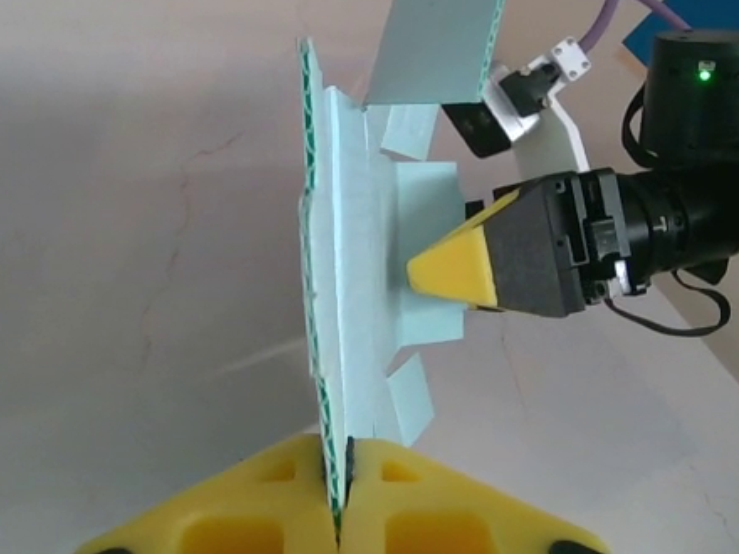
The scene depth at the surface at 593,514 is 45cm.
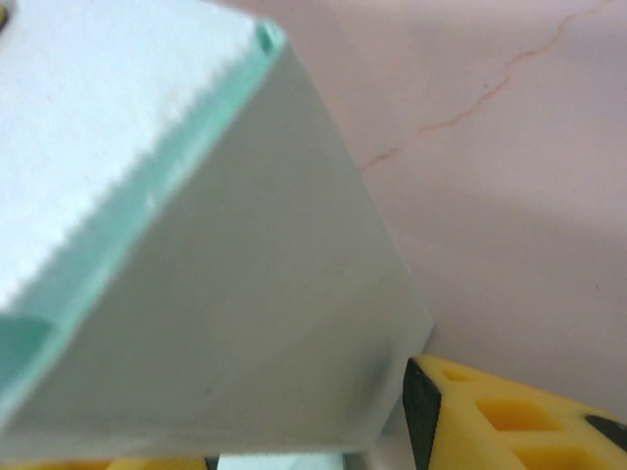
The scene depth at the surface at 518,194 is 12cm.
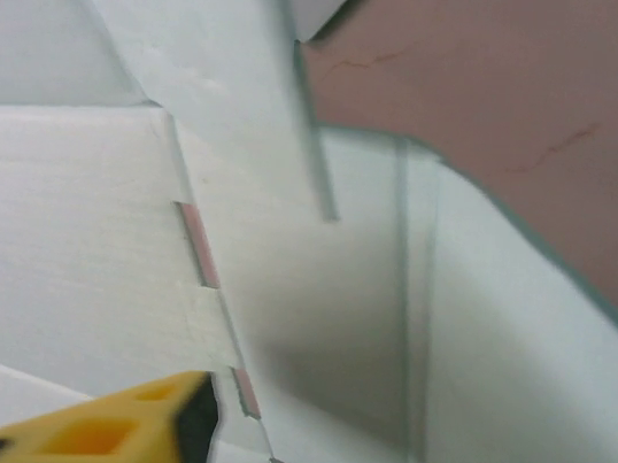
The scene depth at the surface at 512,71 is 19cm.
